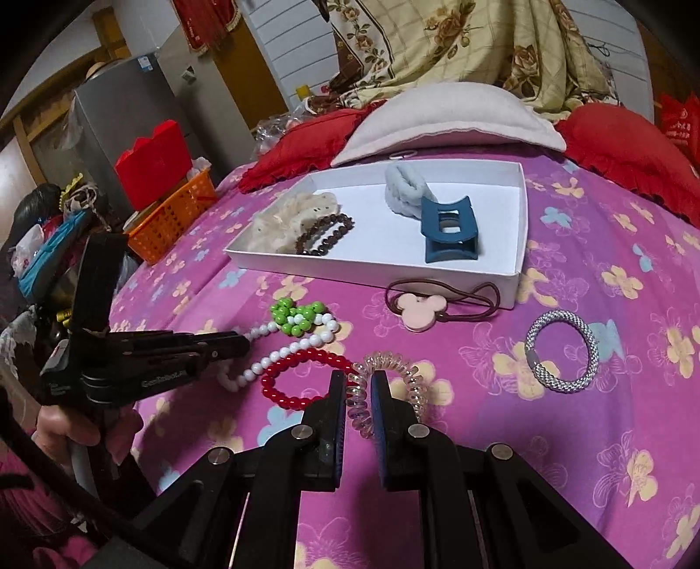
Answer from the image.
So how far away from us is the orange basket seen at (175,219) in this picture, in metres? Around 0.55 m.
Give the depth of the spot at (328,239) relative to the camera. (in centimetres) Around 29 cm.
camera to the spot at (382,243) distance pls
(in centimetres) Around 26 cm.
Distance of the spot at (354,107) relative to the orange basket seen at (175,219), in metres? Around 0.70 m.
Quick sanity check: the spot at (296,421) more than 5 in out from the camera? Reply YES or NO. YES.
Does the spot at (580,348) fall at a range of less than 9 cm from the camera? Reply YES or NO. NO.
